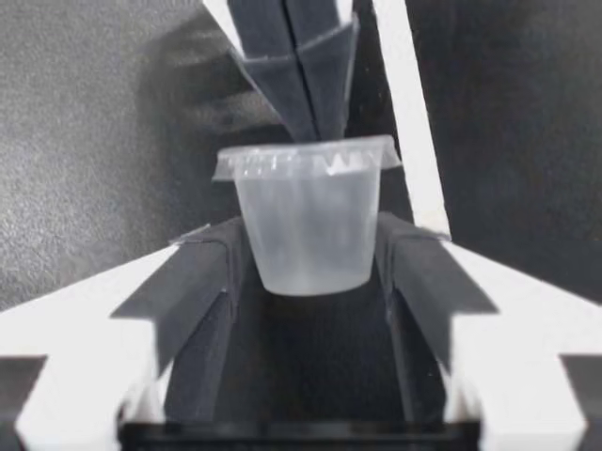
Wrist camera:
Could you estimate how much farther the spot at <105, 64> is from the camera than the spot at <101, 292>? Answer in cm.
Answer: Just about 11.9 centimeters.
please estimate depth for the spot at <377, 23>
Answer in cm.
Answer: It's about 17.9 centimeters away.
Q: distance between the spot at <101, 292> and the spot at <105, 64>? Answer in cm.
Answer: I get 14.0 centimeters.
